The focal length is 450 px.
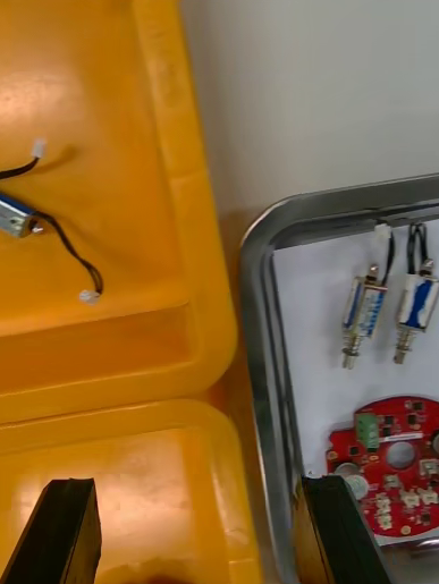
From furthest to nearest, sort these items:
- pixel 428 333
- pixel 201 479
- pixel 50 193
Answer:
pixel 201 479 → pixel 428 333 → pixel 50 193

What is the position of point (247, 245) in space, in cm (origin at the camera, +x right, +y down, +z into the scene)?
(1.4, -2.2, 21.6)

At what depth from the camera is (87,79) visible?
21.6 centimetres

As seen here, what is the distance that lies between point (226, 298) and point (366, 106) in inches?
5.13

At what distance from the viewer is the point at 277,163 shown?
23.4 centimetres

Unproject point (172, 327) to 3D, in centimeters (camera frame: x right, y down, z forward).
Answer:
(-2.4, 1.8, 22.9)

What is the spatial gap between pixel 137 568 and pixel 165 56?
311 mm

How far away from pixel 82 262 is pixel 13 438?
90 mm

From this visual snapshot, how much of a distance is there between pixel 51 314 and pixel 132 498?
0.131m

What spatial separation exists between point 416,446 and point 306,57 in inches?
9.12

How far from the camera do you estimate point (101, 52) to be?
8.38 inches

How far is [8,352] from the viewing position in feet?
0.760

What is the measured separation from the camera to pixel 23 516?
0.286m

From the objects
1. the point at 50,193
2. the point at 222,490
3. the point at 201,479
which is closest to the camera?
the point at 222,490

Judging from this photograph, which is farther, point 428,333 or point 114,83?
point 428,333

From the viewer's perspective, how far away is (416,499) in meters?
0.276

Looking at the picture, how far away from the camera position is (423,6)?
0.217 m

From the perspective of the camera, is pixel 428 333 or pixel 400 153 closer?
pixel 400 153

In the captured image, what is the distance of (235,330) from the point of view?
0.187m

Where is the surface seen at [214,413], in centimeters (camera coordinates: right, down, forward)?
(-0.2, 5.4, 19.8)

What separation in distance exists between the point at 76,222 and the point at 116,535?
8.13 inches

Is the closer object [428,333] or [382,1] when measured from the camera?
[382,1]

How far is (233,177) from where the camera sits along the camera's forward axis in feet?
0.770
